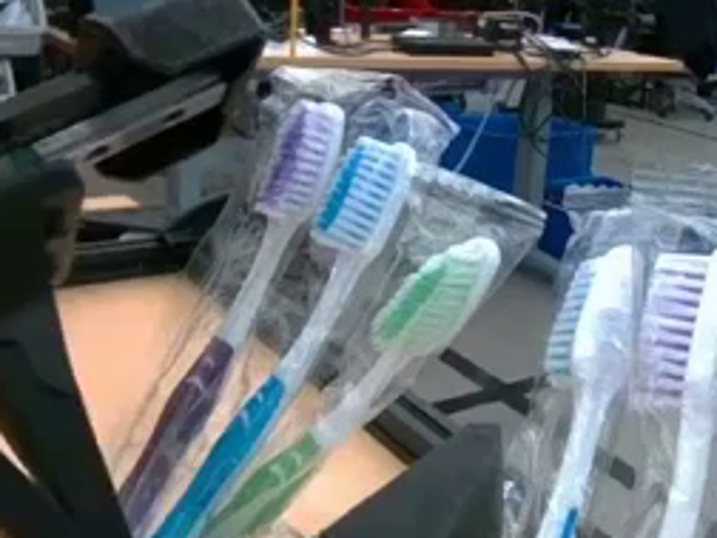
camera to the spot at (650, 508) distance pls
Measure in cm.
15.5 cm
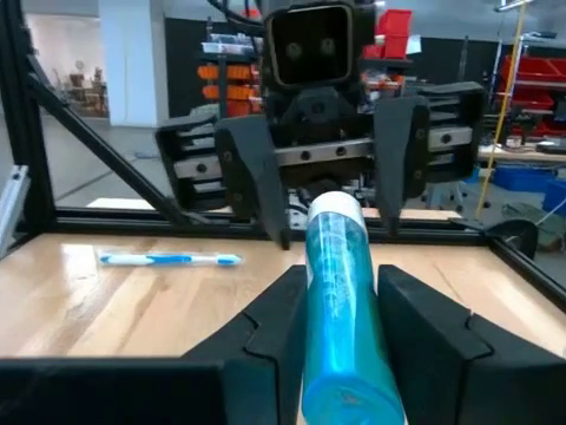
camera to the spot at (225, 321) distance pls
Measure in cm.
41.4 cm
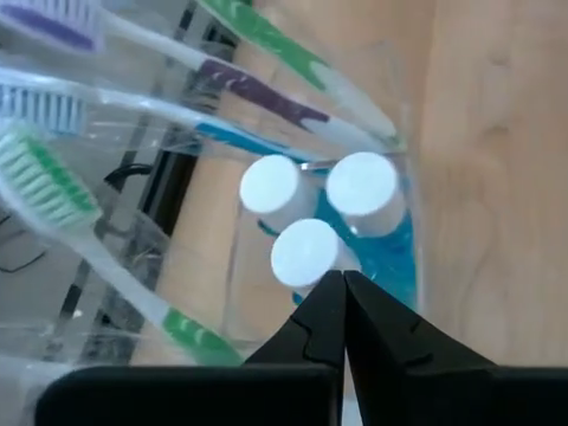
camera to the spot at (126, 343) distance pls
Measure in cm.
24.0 cm
